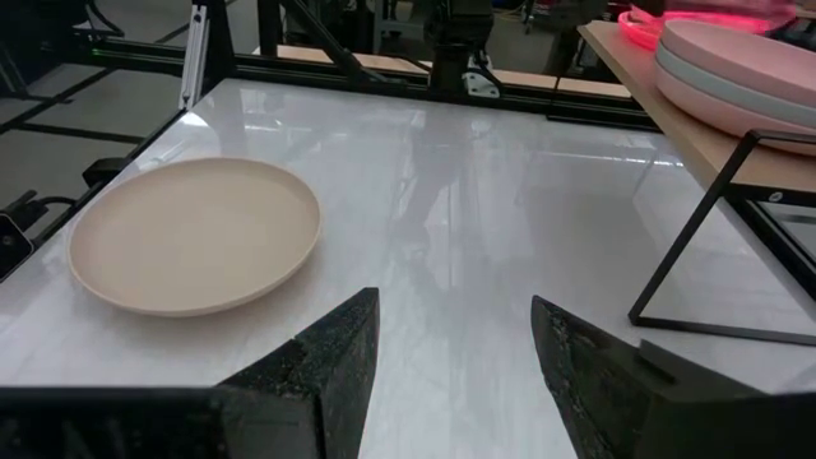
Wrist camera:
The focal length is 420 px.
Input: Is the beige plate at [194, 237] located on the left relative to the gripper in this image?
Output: Yes
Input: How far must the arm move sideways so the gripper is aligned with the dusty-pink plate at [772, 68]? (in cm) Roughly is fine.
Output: right by 23
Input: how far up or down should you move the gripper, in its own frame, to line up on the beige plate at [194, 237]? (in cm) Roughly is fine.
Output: down by 8
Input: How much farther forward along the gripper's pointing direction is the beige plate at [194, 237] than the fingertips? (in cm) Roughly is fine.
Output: 24
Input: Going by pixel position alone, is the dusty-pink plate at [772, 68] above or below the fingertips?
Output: Above
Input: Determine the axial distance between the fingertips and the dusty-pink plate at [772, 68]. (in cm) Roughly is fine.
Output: 20
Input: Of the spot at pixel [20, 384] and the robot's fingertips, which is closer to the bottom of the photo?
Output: The spot at pixel [20, 384]
